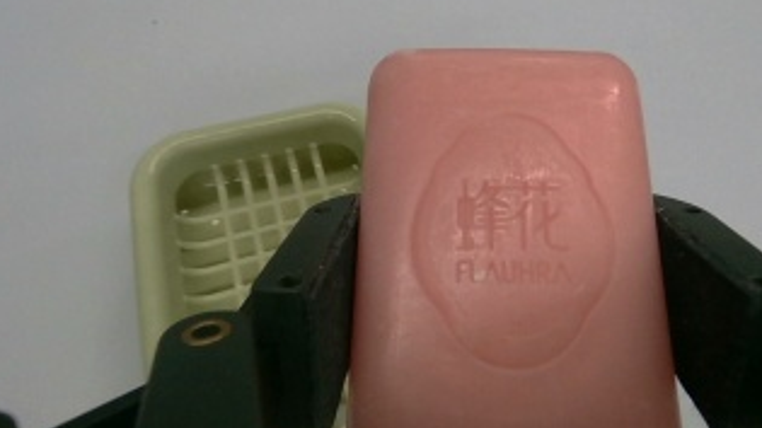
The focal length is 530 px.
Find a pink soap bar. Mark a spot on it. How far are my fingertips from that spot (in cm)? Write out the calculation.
Where the fingertips would meet: at (490, 238), depth ~ 11.4 cm
Pink soap bar: at (511, 383), depth ~ 7.0 cm
Forward = object depth - fingertip depth = 7.0 - 11.4 = -4.4 cm
Right of the fingertips ~ -0.1 cm
Down from the fingertips ~ 1.7 cm
Straight-line distance = sqrt(forward**2 + right**2 + down**2) = sqrt((-4.4)**2 + (-0.1)**2 + 1.7**2) = 4.7 cm
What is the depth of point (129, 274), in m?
0.186
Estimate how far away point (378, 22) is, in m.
0.252
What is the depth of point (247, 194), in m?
0.187
